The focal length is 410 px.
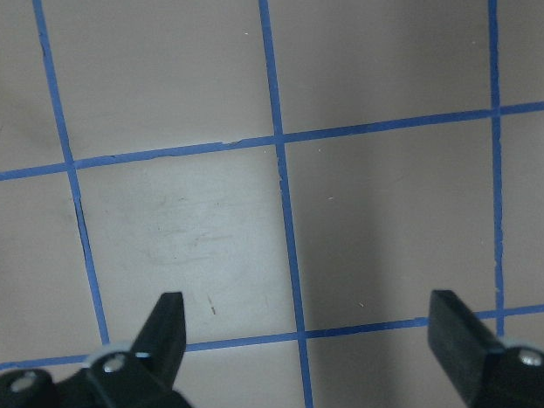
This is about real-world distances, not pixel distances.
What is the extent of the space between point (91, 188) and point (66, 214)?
0.04 meters

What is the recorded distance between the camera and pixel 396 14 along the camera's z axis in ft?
1.41

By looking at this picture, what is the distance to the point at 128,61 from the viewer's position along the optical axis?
1.451 ft

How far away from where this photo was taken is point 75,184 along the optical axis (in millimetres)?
469

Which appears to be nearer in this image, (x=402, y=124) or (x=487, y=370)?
(x=487, y=370)

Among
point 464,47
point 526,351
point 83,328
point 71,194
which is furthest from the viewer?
point 83,328

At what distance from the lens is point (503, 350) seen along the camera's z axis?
10.5 cm

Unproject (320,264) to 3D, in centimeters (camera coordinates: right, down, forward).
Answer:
(5.7, 7.1, 48.1)

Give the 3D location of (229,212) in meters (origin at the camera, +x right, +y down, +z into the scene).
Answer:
(-0.049, 0.010, 0.472)

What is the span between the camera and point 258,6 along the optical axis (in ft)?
1.41

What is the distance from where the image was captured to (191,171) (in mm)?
464

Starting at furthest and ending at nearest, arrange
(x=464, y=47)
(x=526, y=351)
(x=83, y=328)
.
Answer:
(x=83, y=328) → (x=464, y=47) → (x=526, y=351)

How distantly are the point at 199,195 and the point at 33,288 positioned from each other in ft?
0.77

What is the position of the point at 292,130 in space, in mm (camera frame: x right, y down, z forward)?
(23, -82, 453)

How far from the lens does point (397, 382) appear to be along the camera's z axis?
0.51m

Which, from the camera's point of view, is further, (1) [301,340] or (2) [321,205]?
(1) [301,340]

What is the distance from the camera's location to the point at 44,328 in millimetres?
502

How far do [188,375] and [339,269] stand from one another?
0.23 meters

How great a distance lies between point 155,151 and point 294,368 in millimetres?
310

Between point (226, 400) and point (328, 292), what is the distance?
0.628 feet

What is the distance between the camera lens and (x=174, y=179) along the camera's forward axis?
46.5 centimetres

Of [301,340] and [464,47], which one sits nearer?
[464,47]

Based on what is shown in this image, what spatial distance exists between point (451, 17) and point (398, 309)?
33.3 centimetres
